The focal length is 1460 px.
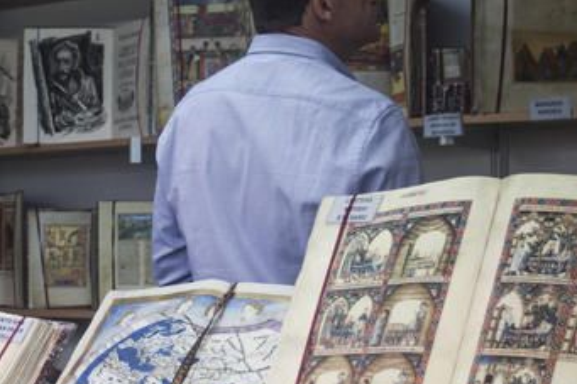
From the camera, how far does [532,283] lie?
1339mm

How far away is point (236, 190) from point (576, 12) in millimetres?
1637

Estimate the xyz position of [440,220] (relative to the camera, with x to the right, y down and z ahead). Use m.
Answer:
(0.15, 0.03, 1.45)

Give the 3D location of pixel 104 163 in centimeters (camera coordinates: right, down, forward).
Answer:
(-63, -10, 494)

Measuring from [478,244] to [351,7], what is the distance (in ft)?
3.96

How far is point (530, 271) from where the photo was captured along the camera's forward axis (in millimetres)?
1345

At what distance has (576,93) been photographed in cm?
370

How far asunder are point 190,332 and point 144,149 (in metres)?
2.99

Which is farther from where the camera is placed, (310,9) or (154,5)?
(154,5)

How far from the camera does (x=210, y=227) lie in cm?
237

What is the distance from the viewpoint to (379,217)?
1.52m

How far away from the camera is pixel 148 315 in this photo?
1716 millimetres

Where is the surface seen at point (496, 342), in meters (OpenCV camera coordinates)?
(0.19, 0.14, 1.33)

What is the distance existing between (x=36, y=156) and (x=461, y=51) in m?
1.87

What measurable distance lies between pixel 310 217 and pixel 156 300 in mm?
622

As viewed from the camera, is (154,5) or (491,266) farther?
(154,5)

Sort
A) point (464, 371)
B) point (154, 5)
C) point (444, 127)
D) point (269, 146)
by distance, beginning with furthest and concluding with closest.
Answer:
1. point (154, 5)
2. point (444, 127)
3. point (269, 146)
4. point (464, 371)

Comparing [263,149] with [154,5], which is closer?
[263,149]

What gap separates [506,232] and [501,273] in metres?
0.04

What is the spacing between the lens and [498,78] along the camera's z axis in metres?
3.75

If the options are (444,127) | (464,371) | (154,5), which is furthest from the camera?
(154,5)

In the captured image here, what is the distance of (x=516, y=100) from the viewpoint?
373 cm

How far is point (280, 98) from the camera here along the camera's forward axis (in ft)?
7.72
